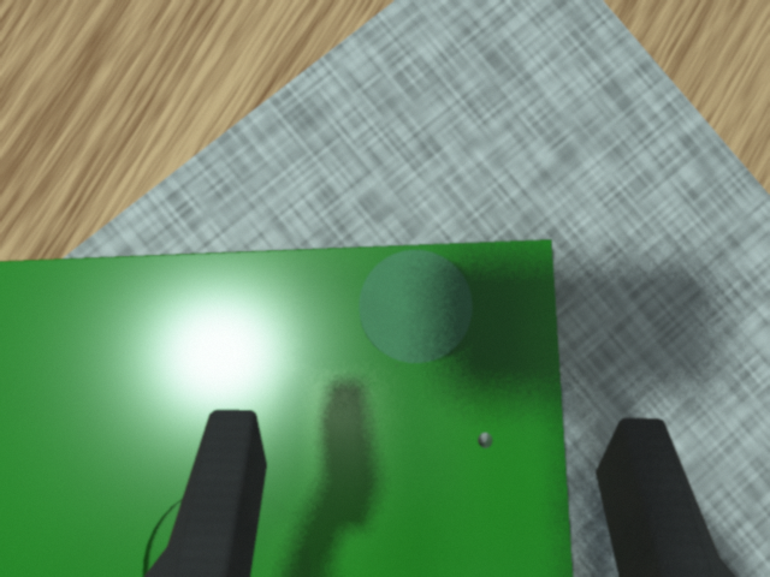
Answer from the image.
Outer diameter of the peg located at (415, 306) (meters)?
0.031
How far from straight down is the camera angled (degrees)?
5
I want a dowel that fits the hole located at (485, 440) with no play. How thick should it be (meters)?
0.005
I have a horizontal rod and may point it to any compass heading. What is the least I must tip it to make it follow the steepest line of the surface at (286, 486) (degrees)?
0
